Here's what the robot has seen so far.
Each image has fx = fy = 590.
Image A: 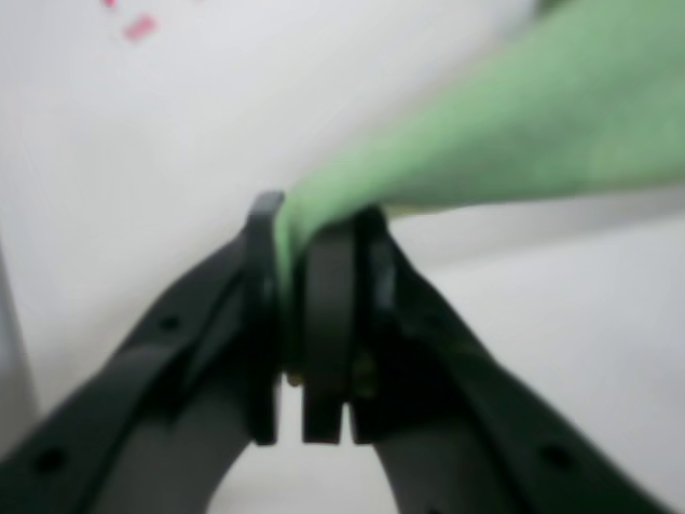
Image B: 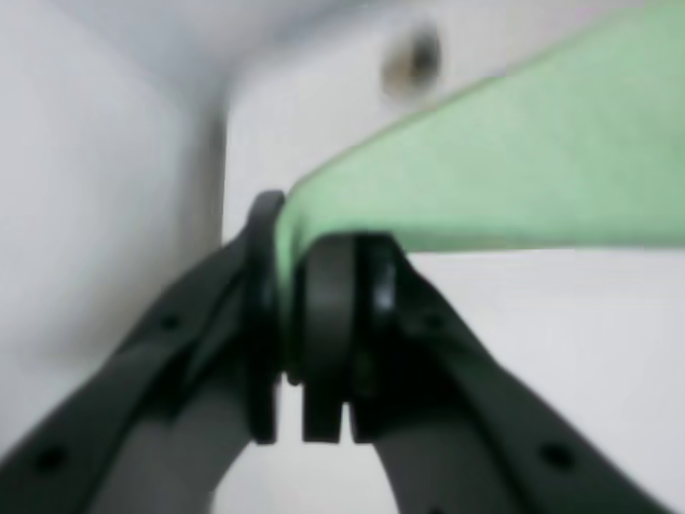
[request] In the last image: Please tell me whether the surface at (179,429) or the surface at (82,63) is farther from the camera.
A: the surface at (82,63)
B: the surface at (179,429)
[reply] A
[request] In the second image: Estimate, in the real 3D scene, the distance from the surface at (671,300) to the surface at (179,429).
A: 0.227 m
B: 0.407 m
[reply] B
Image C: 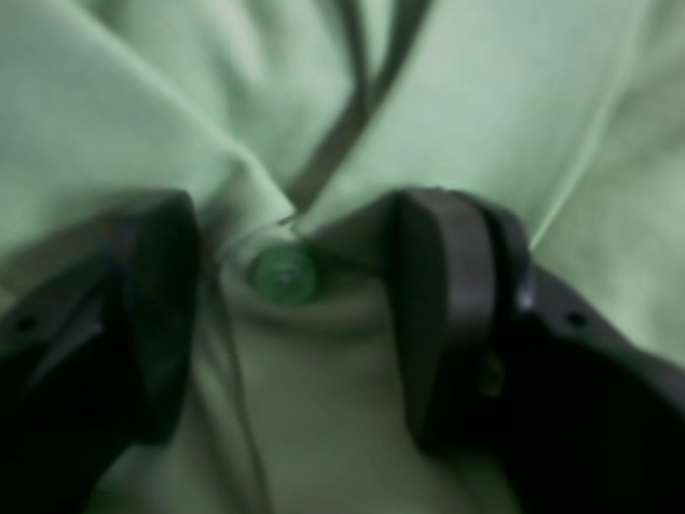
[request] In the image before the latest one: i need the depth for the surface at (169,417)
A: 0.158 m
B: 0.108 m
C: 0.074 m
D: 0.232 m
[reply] C
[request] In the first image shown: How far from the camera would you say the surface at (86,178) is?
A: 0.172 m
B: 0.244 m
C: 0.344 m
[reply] C
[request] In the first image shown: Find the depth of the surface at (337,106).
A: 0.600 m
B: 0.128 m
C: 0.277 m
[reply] C
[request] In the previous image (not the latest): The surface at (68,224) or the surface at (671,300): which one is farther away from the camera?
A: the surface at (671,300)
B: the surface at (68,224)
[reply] B
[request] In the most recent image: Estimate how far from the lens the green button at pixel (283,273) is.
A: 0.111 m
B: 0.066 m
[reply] A
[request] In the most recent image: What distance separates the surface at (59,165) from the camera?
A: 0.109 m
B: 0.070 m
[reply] A
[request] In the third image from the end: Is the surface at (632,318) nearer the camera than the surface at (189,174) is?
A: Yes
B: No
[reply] A
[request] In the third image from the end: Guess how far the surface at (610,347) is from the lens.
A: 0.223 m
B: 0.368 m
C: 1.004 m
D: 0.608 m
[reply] A
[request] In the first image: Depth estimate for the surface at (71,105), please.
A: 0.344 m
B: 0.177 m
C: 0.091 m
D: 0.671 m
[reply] A
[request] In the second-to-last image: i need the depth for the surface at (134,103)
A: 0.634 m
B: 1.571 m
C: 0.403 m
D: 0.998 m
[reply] A
